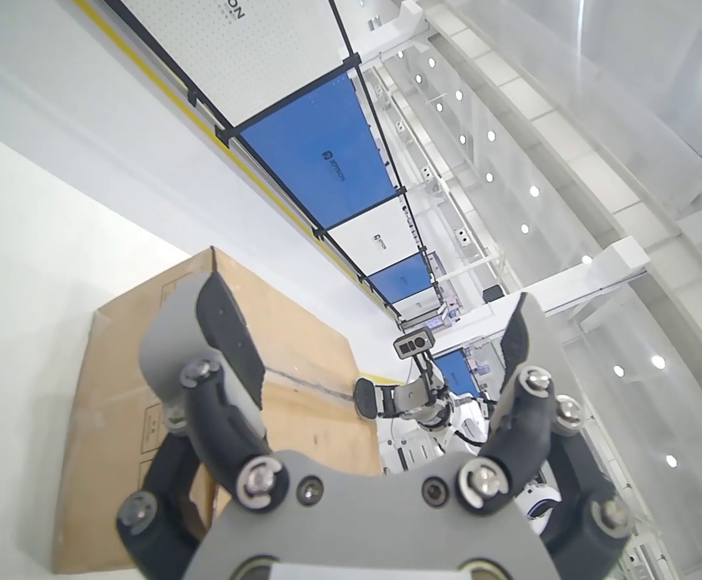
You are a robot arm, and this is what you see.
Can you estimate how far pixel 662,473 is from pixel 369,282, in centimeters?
673 cm
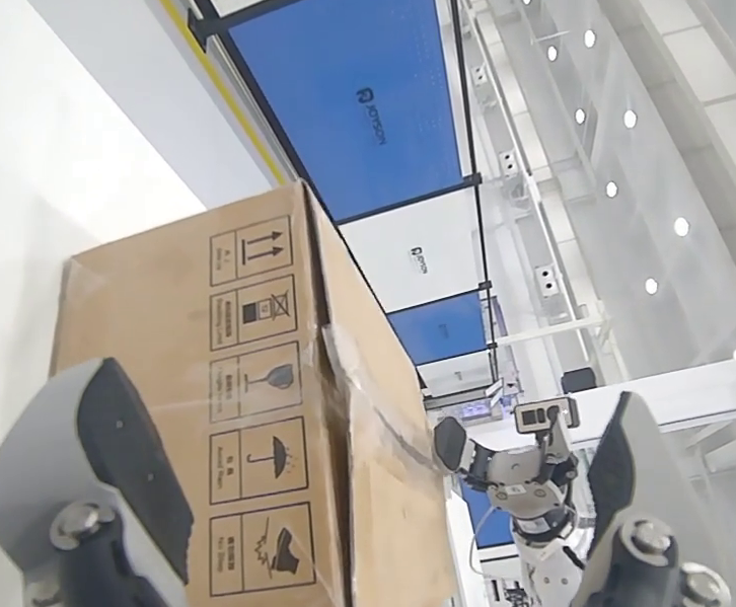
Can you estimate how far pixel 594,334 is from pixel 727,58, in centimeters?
357 cm
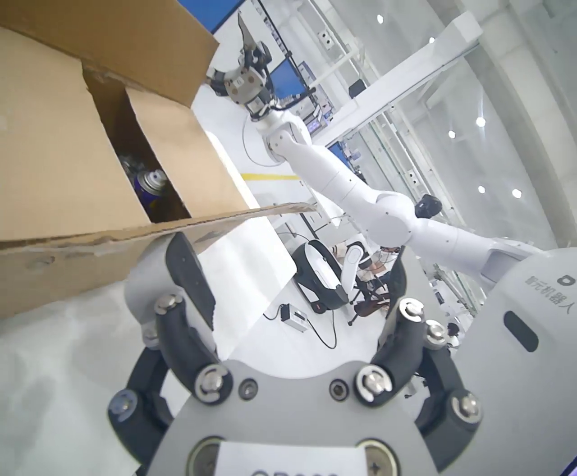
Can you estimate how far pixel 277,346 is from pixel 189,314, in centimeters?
165 cm
